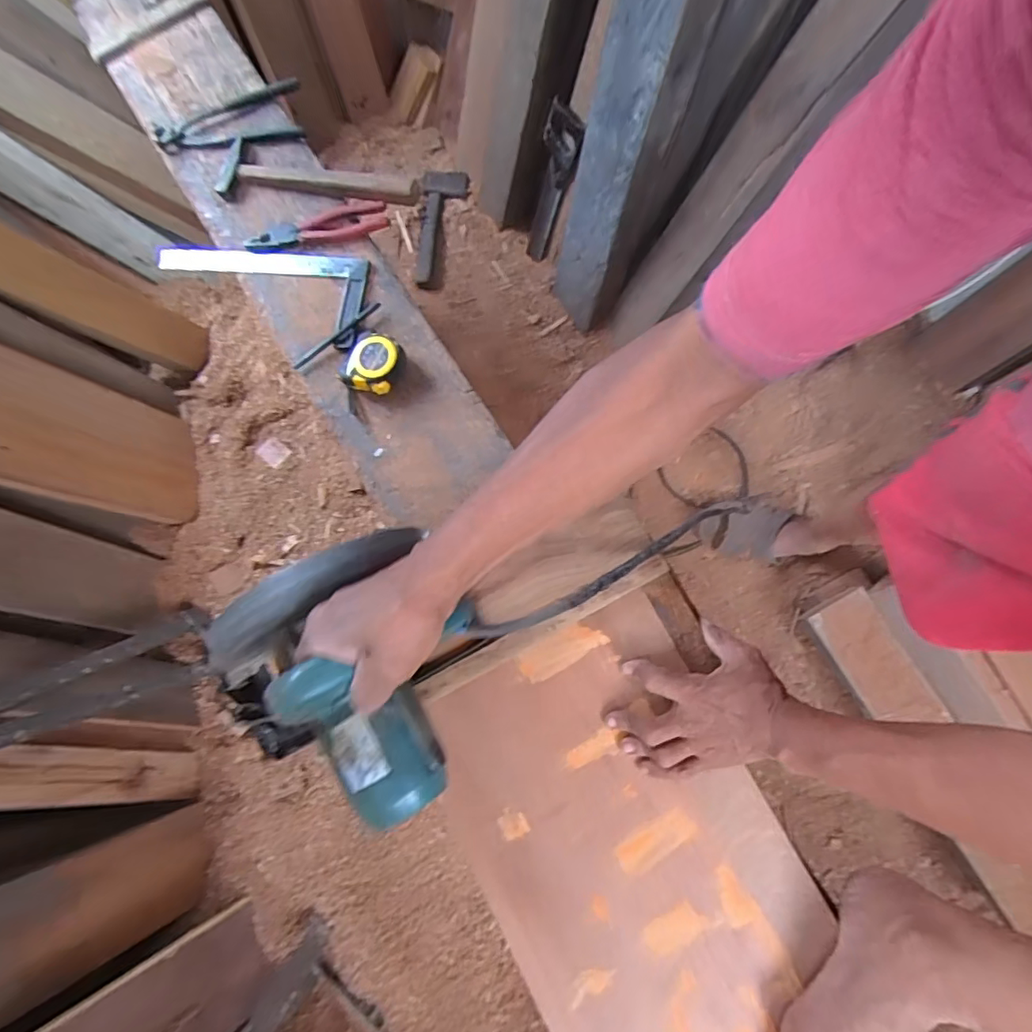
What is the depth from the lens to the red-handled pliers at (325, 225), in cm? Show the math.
Edge pixels: (246, 249), (386, 206)
True span across the view ≈ 20.0 cm
Apparent span = √((386 − 246)² + (249 − 206)²) = 146 px
Focal length ≈ 550 px
Depth = focal length × true span / apparent span = 550 × 20.0 / 146 = 75.3 cm
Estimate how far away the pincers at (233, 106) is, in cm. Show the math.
Edge pixels: (156, 143), (300, 88)
True span across the view ≈ 22.3 cm
Apparent span = √((300 − 156)² + (143 − 88)²) = 154 px
Depth = focal length × true span / apparent span = 550 × 22.3 / 154 = 79.6 cm
